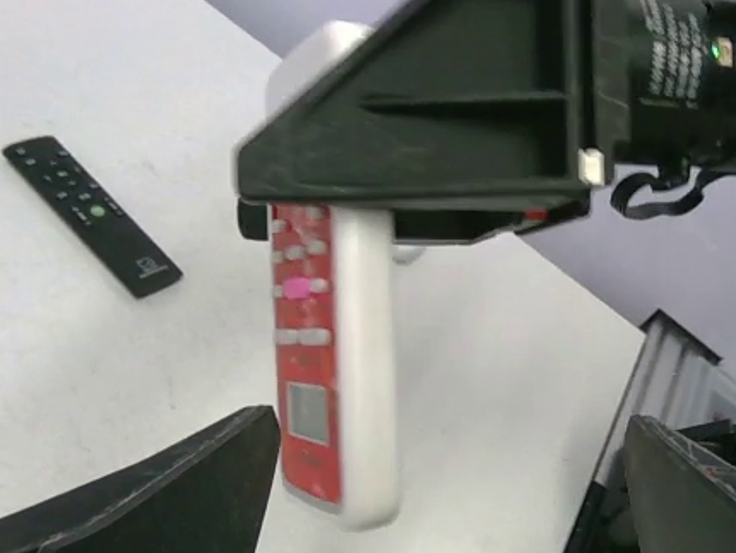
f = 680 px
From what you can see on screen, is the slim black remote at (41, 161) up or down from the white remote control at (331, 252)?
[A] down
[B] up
[B] up
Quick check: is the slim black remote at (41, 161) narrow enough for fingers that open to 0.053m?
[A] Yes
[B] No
[A] Yes
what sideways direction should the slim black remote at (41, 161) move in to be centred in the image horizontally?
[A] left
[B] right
[B] right
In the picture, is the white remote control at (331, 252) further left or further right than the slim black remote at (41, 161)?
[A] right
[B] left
[A] right
